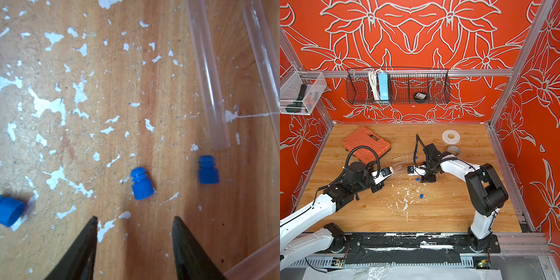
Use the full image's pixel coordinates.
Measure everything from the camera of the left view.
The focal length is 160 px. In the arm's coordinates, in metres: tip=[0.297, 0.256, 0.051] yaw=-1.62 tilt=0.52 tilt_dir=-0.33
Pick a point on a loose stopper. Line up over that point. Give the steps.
Loose stopper: pixel (141, 183)
Where the gripper would land: (129, 202)
Gap right in the image ≈ 0.008 m
Gap up in the image ≈ 0.017 m
Image right, in the arm's axes = (cos(yaw), sin(yaw)) = (cos(-1.62), sin(-1.62)) = (-0.049, -0.999)
Image up, in the arm's axes = (-sin(yaw), cos(yaw)) = (0.999, -0.049)
Move = gap right × image right + gap up × image up = 0.008 × (-0.049, -0.999) + 0.017 × (0.999, -0.049) = (0.017, -0.009) m
Target = tip + move = (0.297, 0.256) + (0.017, -0.009) = (0.314, 0.247) m
Distance to move = √(0.017² + (-0.009)²) = 0.019 m
Already lined up (within 0.02 m)? 0.019 < 0.02, so yes
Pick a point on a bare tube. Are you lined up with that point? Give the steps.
Bare tube: pixel (262, 254)
Where the gripper would land: (129, 202)
Gap right in the image ≈ 0.128 m
Gap up in the image ≈ -0.049 m
Image right, in the arm's axes = (cos(yaw), sin(yaw)) = (cos(-1.62), sin(-1.62)) = (-0.049, -0.999)
Image up, in the arm's axes = (-sin(yaw), cos(yaw)) = (0.999, -0.049)
Move = gap right × image right + gap up × image up = 0.128 × (-0.049, -0.999) + (-0.049) × (0.999, -0.049) = (-0.055, -0.125) m
Target = tip + move = (0.297, 0.256) + (-0.055, -0.125) = (0.242, 0.131) m
Distance to move = √((-0.055)² + (-0.125)²) = 0.137 m
Lined up (within 0.02 m)? 0.137 ≥ 0.02, so no
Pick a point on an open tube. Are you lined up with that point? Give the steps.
Open tube: pixel (208, 79)
Where the gripper would land: (129, 202)
Gap right in the image ≈ 0.070 m
Gap up in the image ≈ 0.102 m
Image right, in the arm's axes = (cos(yaw), sin(yaw)) = (cos(-1.62), sin(-1.62)) = (-0.049, -0.999)
Image up, in the arm's axes = (-sin(yaw), cos(yaw)) = (0.999, -0.049)
Move = gap right × image right + gap up × image up = 0.070 × (-0.049, -0.999) + 0.102 × (0.999, -0.049) = (0.098, -0.075) m
Target = tip + move = (0.297, 0.256) + (0.098, -0.075) = (0.395, 0.181) m
Distance to move = √(0.098² + (-0.075)²) = 0.123 m
Lined up (within 0.02 m)? 0.123 ≥ 0.02, so no
